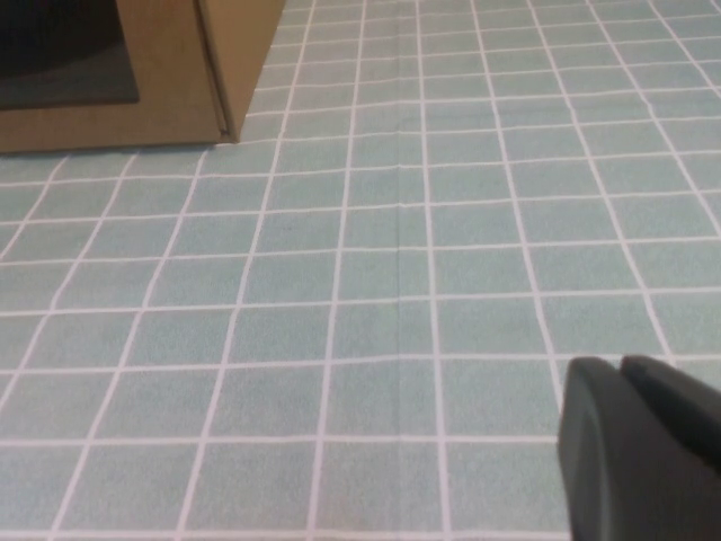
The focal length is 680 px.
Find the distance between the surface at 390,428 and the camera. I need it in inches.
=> 10.7
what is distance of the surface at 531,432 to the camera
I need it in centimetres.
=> 26.6
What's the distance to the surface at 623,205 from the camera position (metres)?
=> 0.369
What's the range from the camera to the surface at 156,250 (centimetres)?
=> 37.6
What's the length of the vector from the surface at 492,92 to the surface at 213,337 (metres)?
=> 0.278
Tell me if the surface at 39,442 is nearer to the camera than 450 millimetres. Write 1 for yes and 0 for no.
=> 1
